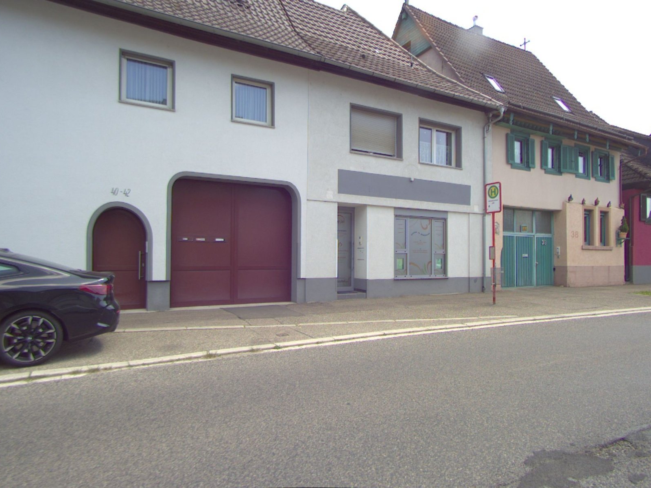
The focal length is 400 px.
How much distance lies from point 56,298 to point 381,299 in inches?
306

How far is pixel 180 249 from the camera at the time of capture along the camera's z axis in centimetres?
933

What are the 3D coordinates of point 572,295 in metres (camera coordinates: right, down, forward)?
(7.40, 1.48, 12.18)

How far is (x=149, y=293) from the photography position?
8709mm

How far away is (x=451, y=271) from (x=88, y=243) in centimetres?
1036

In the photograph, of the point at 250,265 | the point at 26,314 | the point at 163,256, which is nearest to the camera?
the point at 26,314

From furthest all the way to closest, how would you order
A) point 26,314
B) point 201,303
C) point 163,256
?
point 201,303, point 163,256, point 26,314

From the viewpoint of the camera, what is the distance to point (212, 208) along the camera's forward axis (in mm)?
9687

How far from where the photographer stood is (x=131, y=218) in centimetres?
873

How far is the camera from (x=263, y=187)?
10.4 metres

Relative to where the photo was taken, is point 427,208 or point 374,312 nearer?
point 374,312

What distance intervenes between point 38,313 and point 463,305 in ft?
27.9

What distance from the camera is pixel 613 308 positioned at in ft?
33.3

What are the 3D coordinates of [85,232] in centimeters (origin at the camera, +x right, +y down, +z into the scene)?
(-492, -22, 807)

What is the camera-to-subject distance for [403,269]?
12239 millimetres

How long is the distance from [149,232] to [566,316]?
30.7ft

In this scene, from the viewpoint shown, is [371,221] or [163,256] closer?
[163,256]

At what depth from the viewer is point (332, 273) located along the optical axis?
35.7 feet

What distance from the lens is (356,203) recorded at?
1190cm

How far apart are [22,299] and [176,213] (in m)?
4.86

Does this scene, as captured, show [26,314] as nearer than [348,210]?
Yes

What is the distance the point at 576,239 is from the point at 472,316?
10.9 metres

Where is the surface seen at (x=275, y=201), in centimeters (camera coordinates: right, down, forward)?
(-132, -108, 1053)
